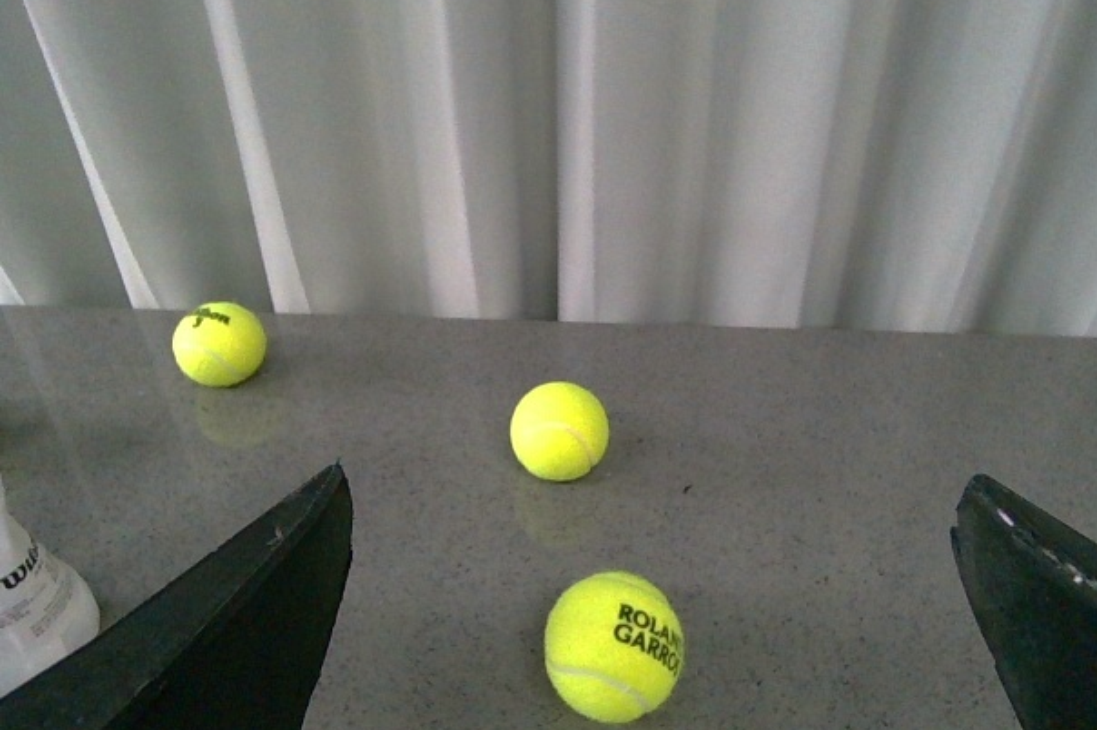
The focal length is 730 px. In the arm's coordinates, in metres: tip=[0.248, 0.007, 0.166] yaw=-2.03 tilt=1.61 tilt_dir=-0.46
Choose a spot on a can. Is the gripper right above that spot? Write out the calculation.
Can: at (33, 601)
Going straight down, the gripper lands: below the picture
Gap right in the picture ≈ -0.286 m
Gap up in the picture ≈ 0.172 m
Picture right, in the arm's axes = (cos(yaw), sin(yaw)) = (cos(-2.03), sin(-2.03)) = (-0.443, -0.896)
Picture up, in the arm's axes = (-sin(yaw), cos(yaw)) = (0.896, -0.443)
Move = gap right * picture right + gap up * picture up = -0.286 * (-0.443, -0.896) + 0.172 * (0.896, -0.443) = (0.281, 0.180) m
New position = tip + move = (0.248, 0.007) + (0.281, 0.180) = (0.529, 0.187) m
Distance to move = sqrt(0.281^2 + 0.180^2) = 0.334 m
Lined up (within 0.02 m)? 0.334 >= 0.02, so no
